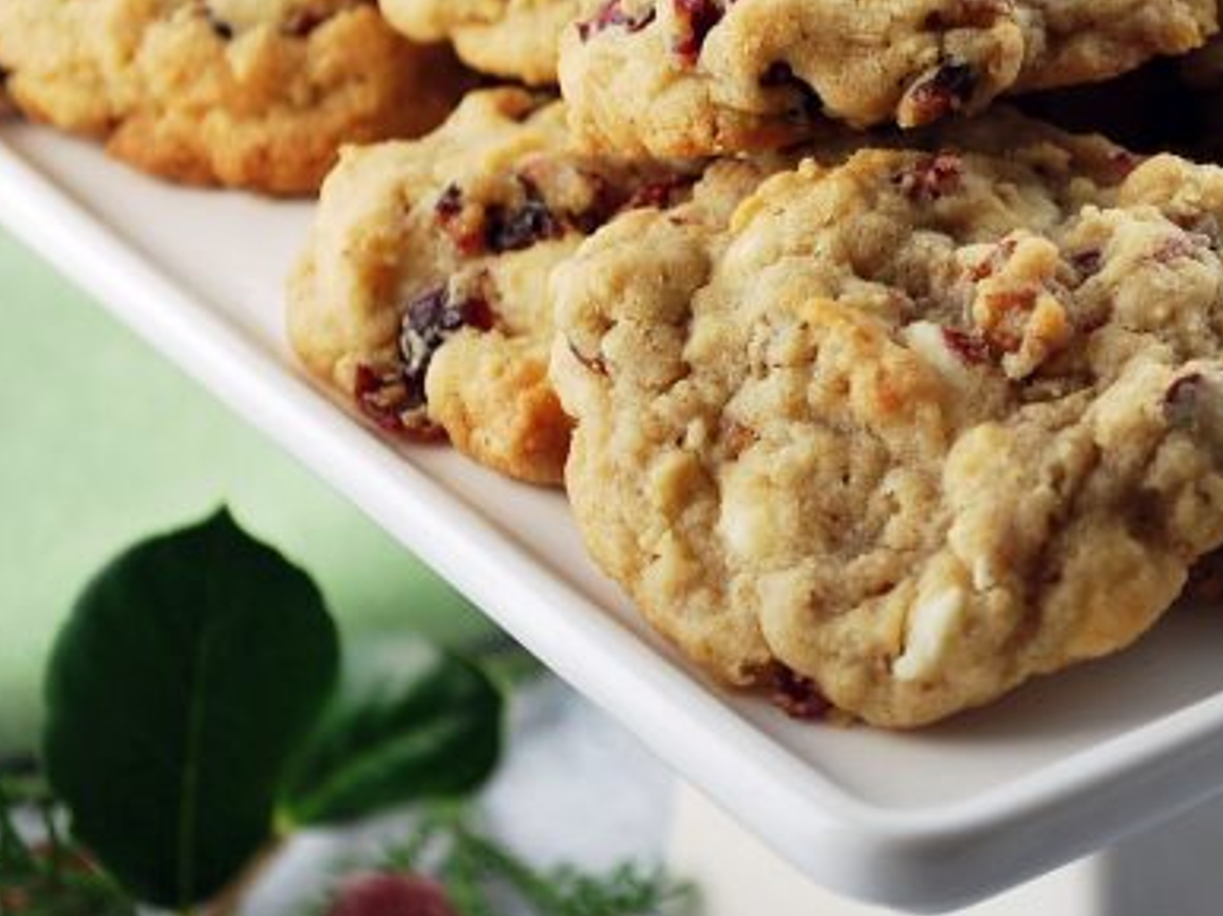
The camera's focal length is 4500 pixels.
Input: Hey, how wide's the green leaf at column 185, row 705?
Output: 30 millimetres.
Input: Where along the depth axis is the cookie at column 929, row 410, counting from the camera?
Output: 405 millimetres.
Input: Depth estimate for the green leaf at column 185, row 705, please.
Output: 507 millimetres.
